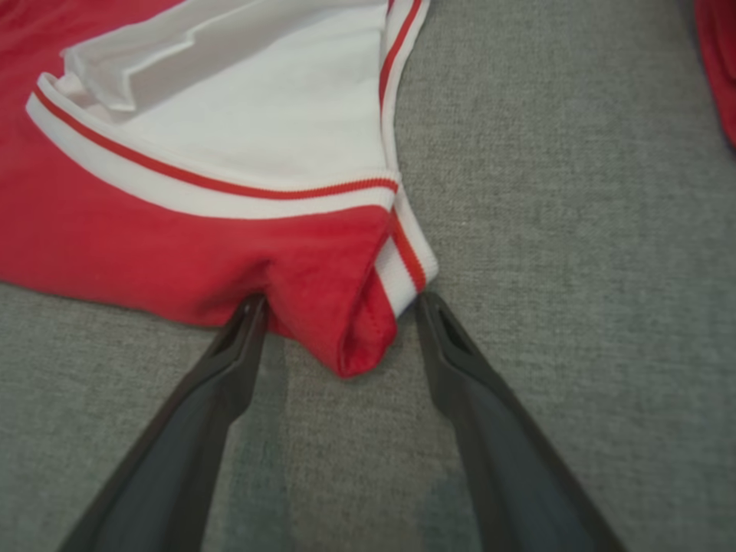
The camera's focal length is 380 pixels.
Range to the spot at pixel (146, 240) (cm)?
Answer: 11.5 centimetres
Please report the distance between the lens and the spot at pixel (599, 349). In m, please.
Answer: 0.091 metres
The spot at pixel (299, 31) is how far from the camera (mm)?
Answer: 142 millimetres
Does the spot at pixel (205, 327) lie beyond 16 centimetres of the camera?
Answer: no
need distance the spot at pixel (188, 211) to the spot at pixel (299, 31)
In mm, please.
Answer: 83 millimetres
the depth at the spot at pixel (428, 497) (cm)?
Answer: 8.3 centimetres
